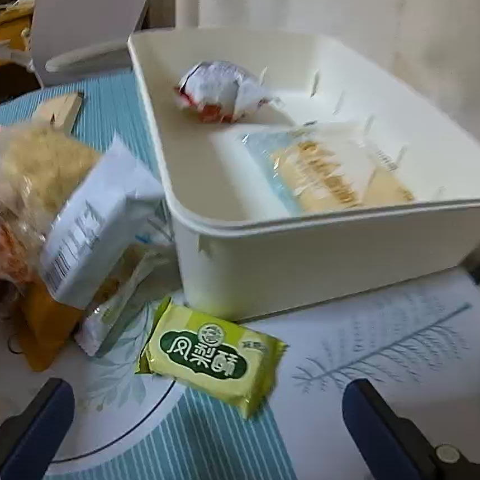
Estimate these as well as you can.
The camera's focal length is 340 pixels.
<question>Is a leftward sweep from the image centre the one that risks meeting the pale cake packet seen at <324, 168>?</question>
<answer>No.</answer>
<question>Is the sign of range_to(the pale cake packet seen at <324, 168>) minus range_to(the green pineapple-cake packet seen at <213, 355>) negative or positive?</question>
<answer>Positive.</answer>
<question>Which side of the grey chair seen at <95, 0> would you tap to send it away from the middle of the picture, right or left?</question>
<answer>Right.</answer>
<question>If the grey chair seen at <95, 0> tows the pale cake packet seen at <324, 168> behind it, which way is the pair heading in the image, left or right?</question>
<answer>Left.</answer>
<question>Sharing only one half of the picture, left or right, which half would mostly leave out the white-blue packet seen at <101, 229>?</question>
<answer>Right.</answer>
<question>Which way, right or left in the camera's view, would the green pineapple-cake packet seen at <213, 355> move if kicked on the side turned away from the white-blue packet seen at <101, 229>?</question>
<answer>Left.</answer>
